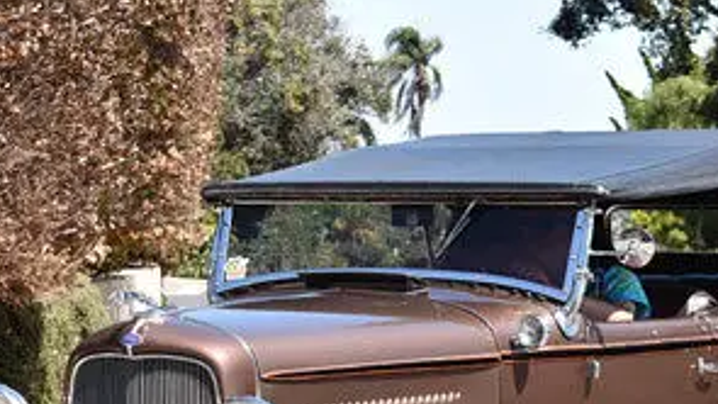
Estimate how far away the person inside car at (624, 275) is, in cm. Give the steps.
Endpoints: (639, 228), (634, 319)
Actual size ≈ 33.0 cm
Size in the image = √((639 − 634)² + (319 − 228)²) = 91 px
Focal length ≈ 2290 px
Distance from the camera = focal length × actual size / size in the image = 2290 × 33.0 / 91 = 830.4 cm
